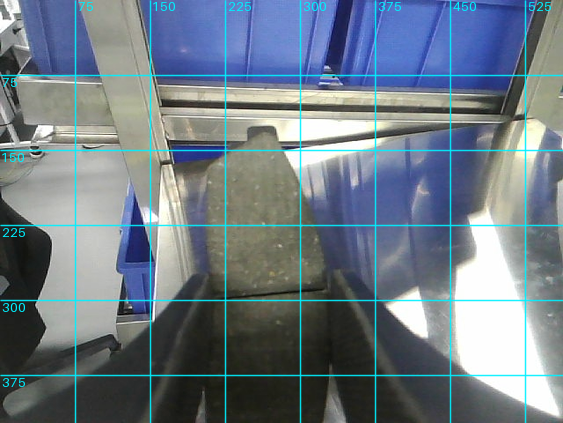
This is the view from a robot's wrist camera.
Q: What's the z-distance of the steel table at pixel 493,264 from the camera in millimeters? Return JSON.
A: {"answer_mm": 469}
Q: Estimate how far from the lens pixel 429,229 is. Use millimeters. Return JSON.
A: {"answer_mm": 516}
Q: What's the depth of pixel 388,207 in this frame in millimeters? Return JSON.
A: {"answer_mm": 551}
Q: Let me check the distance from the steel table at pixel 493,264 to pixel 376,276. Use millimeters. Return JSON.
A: {"answer_mm": 127}
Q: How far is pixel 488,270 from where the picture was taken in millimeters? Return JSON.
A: {"answer_mm": 463}
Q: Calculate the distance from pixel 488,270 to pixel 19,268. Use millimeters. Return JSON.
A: {"answer_mm": 802}
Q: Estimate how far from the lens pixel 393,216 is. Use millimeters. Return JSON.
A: {"answer_mm": 538}
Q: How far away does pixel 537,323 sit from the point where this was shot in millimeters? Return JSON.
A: {"answer_mm": 409}
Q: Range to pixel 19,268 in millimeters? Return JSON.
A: {"answer_mm": 835}
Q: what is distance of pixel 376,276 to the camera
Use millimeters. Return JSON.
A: {"answer_mm": 460}
